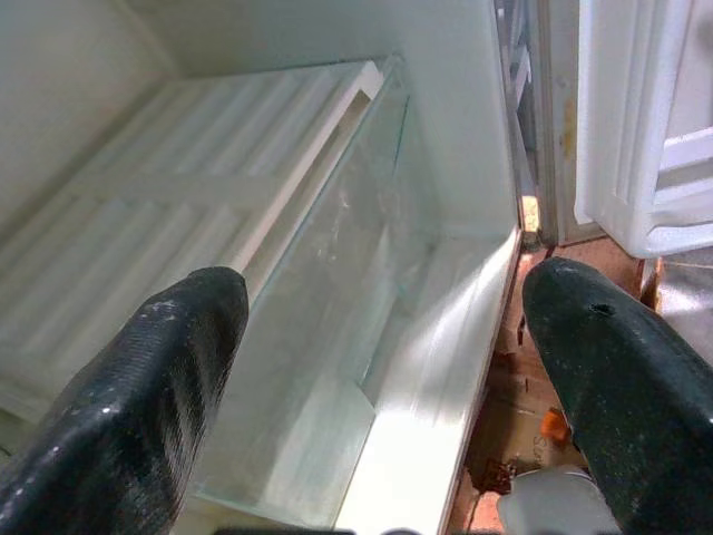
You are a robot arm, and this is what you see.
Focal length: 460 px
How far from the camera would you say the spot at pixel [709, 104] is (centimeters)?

30.7 cm

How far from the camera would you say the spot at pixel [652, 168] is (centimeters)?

32.2 cm

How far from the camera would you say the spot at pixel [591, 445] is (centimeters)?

7.9 cm

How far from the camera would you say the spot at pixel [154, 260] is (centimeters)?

26.8 cm

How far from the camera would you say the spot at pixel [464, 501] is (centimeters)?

43.1 cm

